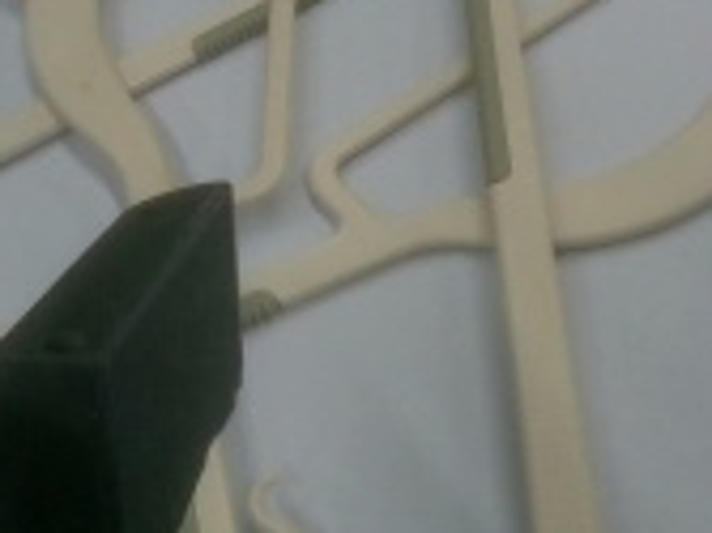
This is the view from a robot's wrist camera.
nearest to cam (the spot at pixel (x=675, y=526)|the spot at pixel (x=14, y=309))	the spot at pixel (x=675, y=526)
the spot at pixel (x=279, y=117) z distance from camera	230 millimeters
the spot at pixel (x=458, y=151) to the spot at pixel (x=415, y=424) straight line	70 millimeters
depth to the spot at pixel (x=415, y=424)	191 millimeters
